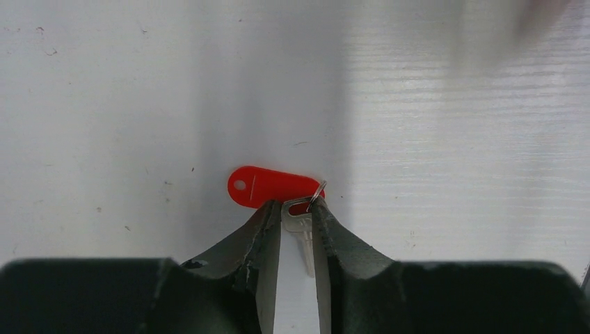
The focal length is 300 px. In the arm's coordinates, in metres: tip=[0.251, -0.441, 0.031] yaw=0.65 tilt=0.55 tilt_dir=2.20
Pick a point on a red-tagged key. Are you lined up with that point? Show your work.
Red-tagged key: at (259, 184)
Going straight down, the gripper lands at: (295, 201)
Gap right in the image ≈ -0.018 m
Gap up in the image ≈ 0.009 m
Image right, in the arm's axes = (cos(yaw), sin(yaw)) = (cos(0.65), sin(0.65)) = (0.796, 0.605)
Image up, in the arm's axes = (-sin(yaw), cos(yaw)) = (-0.605, 0.796)
Move = gap right * image right + gap up * image up = -0.018 * (0.796, 0.605) + 0.009 * (-0.605, 0.796) = (-0.020, -0.004) m
New position = tip + move = (0.251, -0.441) + (-0.020, -0.004) = (0.231, -0.445) m
Length of the move = sqrt((-0.020)^2 + (-0.004)^2) = 0.02040 m
Lined up (within 0.02 m)? 0.02040 >= 0.02, so no
